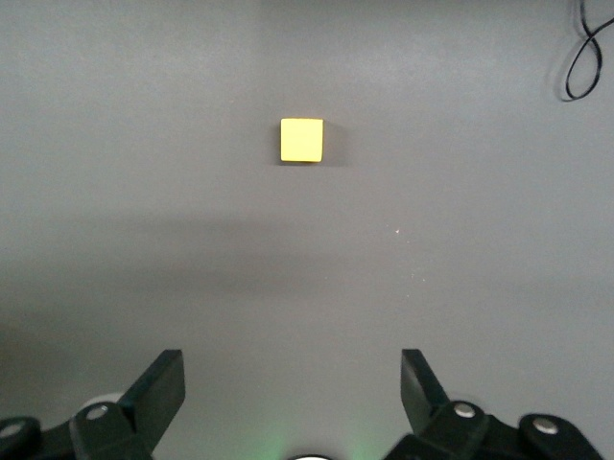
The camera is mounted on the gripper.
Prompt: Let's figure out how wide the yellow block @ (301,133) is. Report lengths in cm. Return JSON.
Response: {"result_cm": 5.1}

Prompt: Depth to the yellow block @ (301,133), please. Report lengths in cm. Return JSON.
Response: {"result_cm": 45.6}

